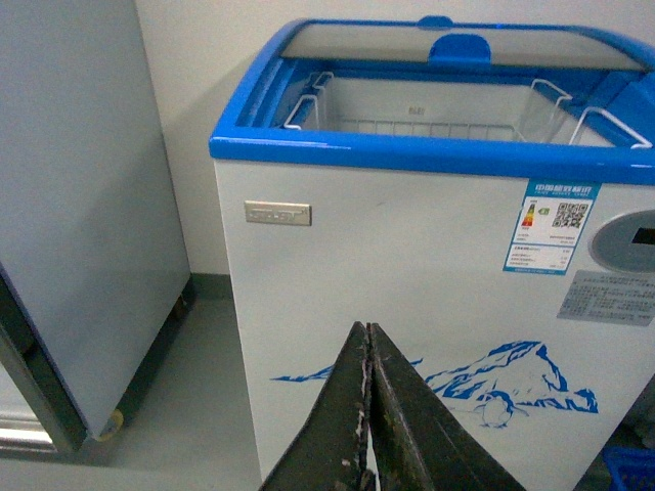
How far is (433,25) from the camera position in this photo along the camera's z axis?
29.20 inches

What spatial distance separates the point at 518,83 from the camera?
2.609ft

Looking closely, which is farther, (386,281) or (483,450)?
(386,281)

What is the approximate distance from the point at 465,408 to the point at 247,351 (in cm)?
30.8

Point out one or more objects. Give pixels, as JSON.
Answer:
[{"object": "plain grey-white cabinet", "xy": [82, 206]}]

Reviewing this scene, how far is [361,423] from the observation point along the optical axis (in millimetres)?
67

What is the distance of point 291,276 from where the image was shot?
18.61 inches

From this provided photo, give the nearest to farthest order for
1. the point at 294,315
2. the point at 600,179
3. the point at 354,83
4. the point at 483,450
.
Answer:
1. the point at 483,450
2. the point at 600,179
3. the point at 294,315
4. the point at 354,83

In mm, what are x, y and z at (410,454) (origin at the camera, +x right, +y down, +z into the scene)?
(13, 32, 63)

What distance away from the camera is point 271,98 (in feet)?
1.642

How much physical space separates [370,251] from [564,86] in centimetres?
51.1

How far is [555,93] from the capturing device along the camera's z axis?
0.689m

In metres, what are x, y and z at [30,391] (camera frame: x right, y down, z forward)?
(-0.496, 0.234, 0.676)

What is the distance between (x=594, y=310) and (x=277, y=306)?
358 millimetres

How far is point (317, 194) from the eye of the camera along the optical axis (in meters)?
0.414

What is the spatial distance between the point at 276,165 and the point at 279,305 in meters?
0.178

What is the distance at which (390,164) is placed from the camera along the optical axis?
38.4 centimetres

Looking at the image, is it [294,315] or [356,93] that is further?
[356,93]
